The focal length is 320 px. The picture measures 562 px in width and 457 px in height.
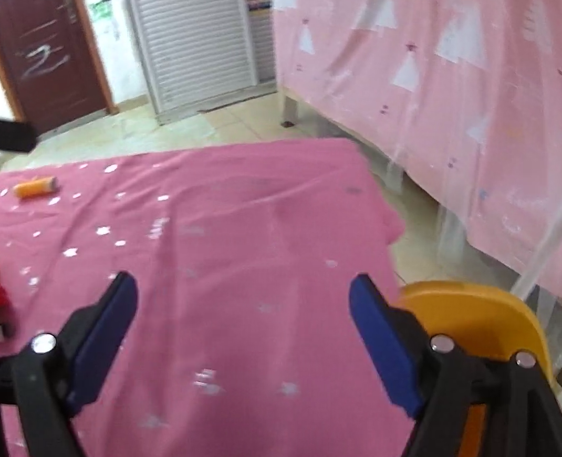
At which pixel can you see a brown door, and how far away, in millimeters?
(38, 23), 1597 millimeters

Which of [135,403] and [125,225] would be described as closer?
[135,403]

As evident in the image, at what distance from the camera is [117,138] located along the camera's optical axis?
2.010 metres

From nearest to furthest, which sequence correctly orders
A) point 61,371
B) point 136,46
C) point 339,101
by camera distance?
point 61,371 → point 339,101 → point 136,46

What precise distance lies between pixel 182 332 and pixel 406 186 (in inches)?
53.89

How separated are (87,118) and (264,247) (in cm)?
279.0

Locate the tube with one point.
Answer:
(35,188)

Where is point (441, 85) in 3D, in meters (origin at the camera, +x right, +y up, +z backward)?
(0.539, 0.443, -0.886)

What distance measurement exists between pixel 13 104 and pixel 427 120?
287.5 centimetres

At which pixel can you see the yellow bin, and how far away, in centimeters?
(473, 313), 31.2 centimeters

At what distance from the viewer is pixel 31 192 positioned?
0.277m

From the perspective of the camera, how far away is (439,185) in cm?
98.6

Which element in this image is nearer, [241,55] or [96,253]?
[96,253]

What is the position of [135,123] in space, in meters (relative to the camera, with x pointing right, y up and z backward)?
(-1.084, 0.777, -2.154)

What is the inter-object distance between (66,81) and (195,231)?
2.711 metres

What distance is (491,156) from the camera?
783 millimetres

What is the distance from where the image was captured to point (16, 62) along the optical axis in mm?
1677

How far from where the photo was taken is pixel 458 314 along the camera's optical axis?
319 millimetres

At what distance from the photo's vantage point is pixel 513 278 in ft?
2.949

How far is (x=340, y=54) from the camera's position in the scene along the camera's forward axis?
121.7cm
